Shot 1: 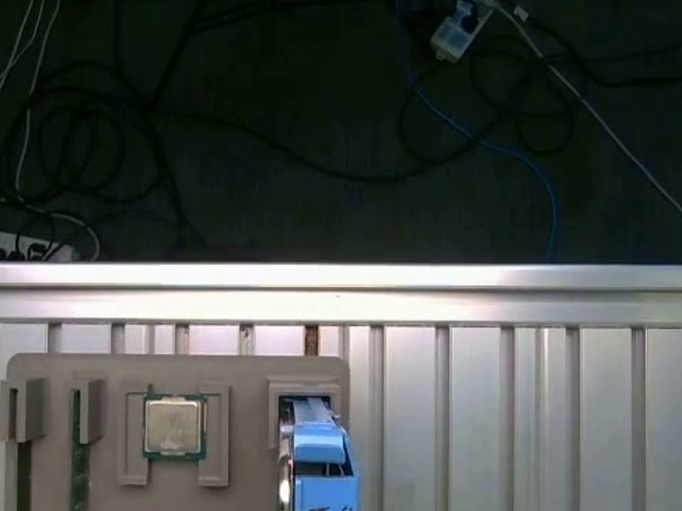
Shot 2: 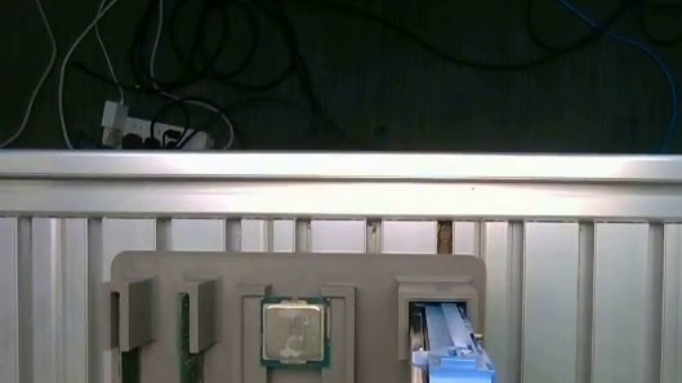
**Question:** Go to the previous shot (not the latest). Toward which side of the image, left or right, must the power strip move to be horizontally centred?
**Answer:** Left.

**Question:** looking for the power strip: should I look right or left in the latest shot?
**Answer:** Left.

